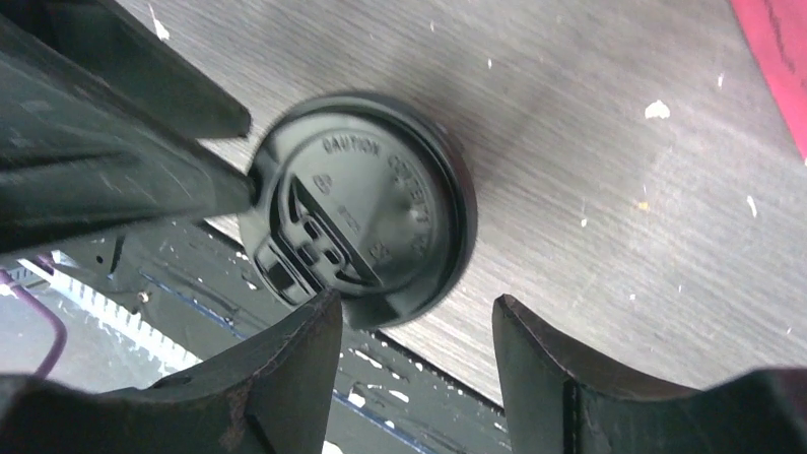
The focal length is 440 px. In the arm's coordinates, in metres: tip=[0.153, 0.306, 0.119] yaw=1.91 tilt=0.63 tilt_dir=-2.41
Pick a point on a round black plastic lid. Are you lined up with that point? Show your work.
Round black plastic lid: at (359, 223)
Going straight down, the gripper lands at: (420, 297)
Error right in the image ≈ -0.020 m
Error up in the image ≈ 0.026 m
Image right, in the arm's axes = (cos(yaw), sin(yaw)) = (cos(1.91), sin(1.91)) = (-0.333, 0.943)
Image up, in the arm's axes = (-sin(yaw), cos(yaw)) = (-0.943, -0.333)
Move = error right × image right + error up × image up = -0.020 × (-0.333, 0.943) + 0.026 × (-0.943, -0.333) = (-0.018, -0.028) m
New position = tip + move = (0.153, 0.306) + (-0.018, -0.028) = (0.135, 0.278) m
Distance to move = √((-0.018)² + (-0.028)²) = 0.033 m
Lined up (within 0.02 m)? 0.033 ≥ 0.02, so no
